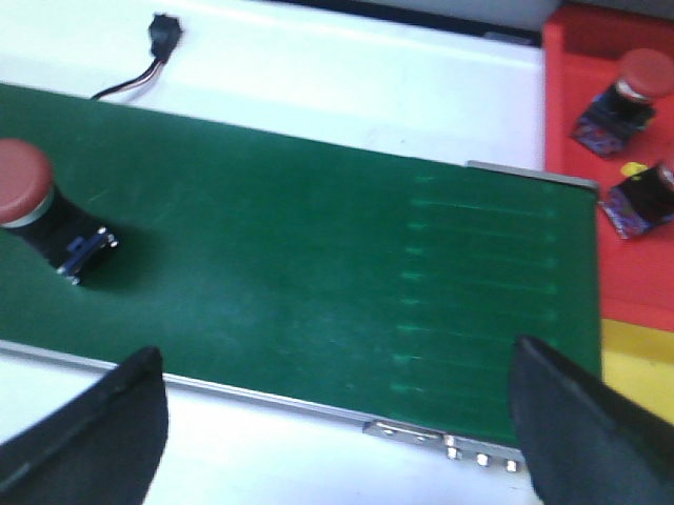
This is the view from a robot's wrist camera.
direction to move the red tray at (586, 39) to reach the red button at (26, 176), left or right: left
the red button is the destination; in depth from the camera, the red tray at (586, 39) goes closer
Sliding the red button over to the red tray at (586, 39) would move it in the image in this vertical direction: up.
